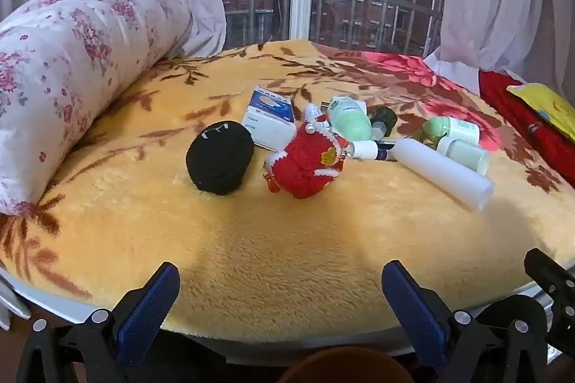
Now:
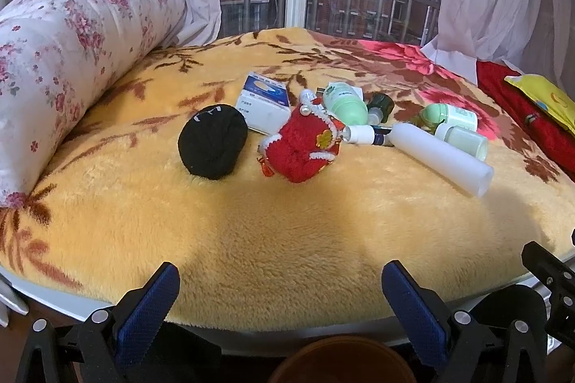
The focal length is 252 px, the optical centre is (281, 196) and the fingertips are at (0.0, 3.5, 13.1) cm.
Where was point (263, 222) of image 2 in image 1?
[269, 237]
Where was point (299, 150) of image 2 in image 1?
[304, 167]
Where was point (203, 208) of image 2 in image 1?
[212, 222]
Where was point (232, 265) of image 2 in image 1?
[239, 279]
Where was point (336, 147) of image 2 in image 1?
[340, 163]
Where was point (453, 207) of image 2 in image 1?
[454, 221]
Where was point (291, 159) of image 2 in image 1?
[297, 176]
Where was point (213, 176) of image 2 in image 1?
[220, 192]
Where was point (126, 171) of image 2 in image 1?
[135, 184]
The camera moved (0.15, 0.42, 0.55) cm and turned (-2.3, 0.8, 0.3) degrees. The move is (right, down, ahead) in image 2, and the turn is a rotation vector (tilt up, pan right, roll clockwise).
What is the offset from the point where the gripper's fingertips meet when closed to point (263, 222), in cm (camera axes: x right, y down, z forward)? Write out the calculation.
Same point in image 1: (269, 237)
Lens distortion: small
Without the rotation = (269, 237) rotated by (2.3, -0.8, -0.3) degrees = (266, 227)
Shift in y = 227 - 222 = 5 px, too small to triangulate
Estimated depth ~ 16.3 cm
Right of the camera = (x - centre x) * depth / focal length = (263 - 281) * 16.3 / 252 = -1.2 cm
Down from the camera = (y - centre y) * depth / focal length = (222 - 196) * 16.3 / 252 = 1.7 cm
From the fingertips = (right, down, depth) - fingertips = (-1.2, 1.7, 16.3) - (0.0, 3.5, 13.1) = (-1.2, -1.8, 3.2) cm
Between the fingers? no
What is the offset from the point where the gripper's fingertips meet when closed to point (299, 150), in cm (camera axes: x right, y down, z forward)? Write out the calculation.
Same point in image 1: (304, 167)
Lens distortion: small
Without the rotation = (304, 167) rotated by (2.3, -0.8, -0.3) degrees = (300, 157)
Shift in y = 157 - 150 = 7 px, too small to triangulate
Estimated depth ~ 17.8 cm
Right of the camera = (x - centre x) * depth / focal length = (299 - 281) * 17.8 / 252 = 1.3 cm
Down from the camera = (y - centre y) * depth / focal length = (150 - 196) * 17.8 / 252 = -3.2 cm
From the fingertips = (right, down, depth) - fingertips = (1.3, -3.2, 17.8) - (0.0, 3.5, 13.1) = (1.3, -6.7, 4.7) cm
Between the fingers? no
